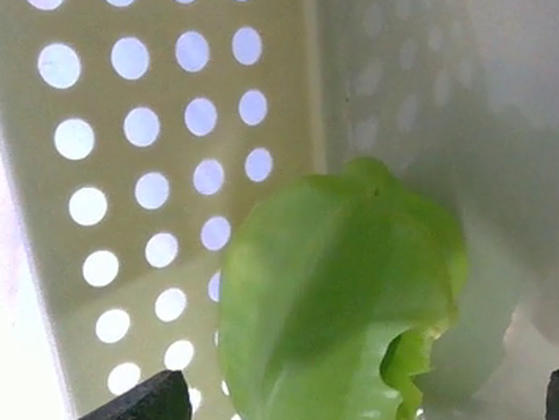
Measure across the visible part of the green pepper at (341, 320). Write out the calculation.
True size ≈ 5.8 cm
Opposite edges: (218, 320), (455, 320)
Size in pixels = 455 - 218 = 237 px
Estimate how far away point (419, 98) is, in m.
0.161
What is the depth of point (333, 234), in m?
0.142
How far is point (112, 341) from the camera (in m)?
0.162
